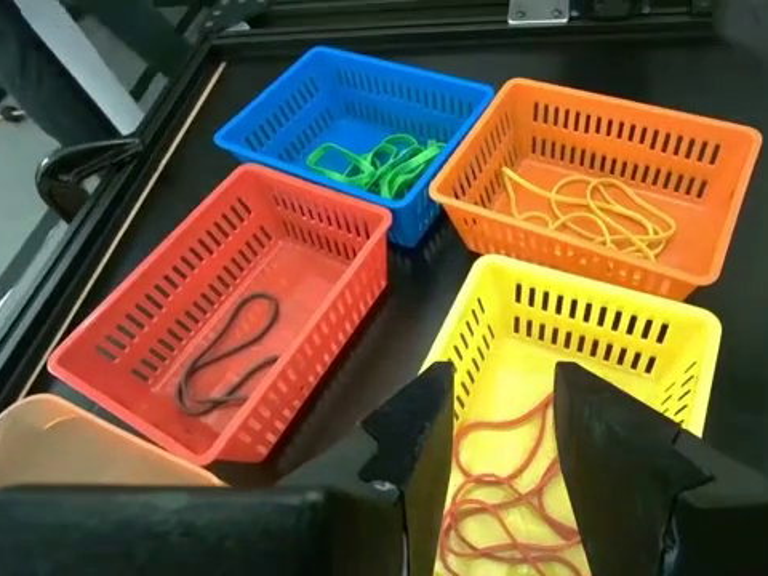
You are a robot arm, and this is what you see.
Which direction, right or left, would a robot push the blue basket at pixel 348,98 to get it to the orange basket at pixel 557,133? Format: JSON
=> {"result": "right"}
For the yellow basket at pixel 536,317 to end up horizontally centred in the image, which way sideways does it need to move? Format: JSON
=> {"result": "left"}
Horizontally in the photo, is the path from the red basket at pixel 280,239 to the yellow basket at pixel 536,317 to the right or to the left? Format: JSON
=> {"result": "right"}
With the orange basket at pixel 557,133 as the reference, is the red basket at pixel 280,239 down or up on screen? Format: JSON
=> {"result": "down"}
If someone dragged the yellow basket at pixel 536,317 to the blue basket at pixel 348,98, would that drag bring the object closer to the camera or farther from it? Format: JSON
=> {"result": "farther"}
In the image, does the red basket at pixel 280,239 appear up or down from the blue basket at pixel 348,98? Format: JSON
=> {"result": "down"}
